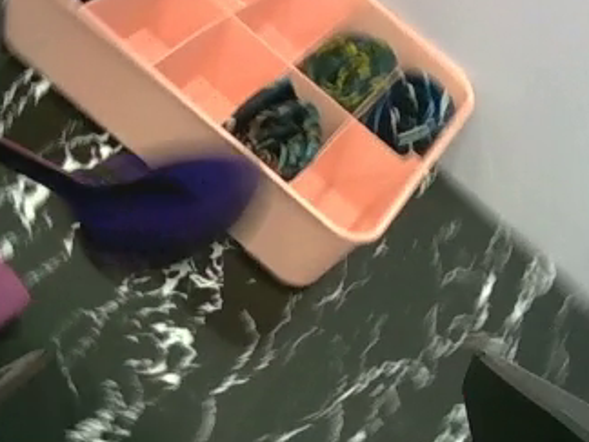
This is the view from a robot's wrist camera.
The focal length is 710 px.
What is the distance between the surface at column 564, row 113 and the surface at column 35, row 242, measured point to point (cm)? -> 41.3 cm
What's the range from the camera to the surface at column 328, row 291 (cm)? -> 51.8 cm
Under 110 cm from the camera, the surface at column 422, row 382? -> yep
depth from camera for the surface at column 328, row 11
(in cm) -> 61.5 cm
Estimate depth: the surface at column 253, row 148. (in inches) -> 18.6 in
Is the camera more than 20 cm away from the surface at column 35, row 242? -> yep
